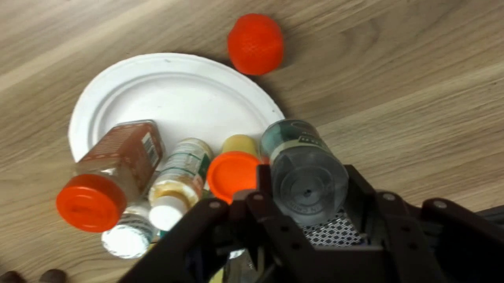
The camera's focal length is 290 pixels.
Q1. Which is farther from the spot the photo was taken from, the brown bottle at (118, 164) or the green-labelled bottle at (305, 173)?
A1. The brown bottle, it's more distant.

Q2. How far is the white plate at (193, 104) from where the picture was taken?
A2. Depth: 0.275m.

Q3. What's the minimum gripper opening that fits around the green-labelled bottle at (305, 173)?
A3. I'd put it at 0.036m.

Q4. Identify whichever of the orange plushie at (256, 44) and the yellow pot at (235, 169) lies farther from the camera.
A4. the yellow pot

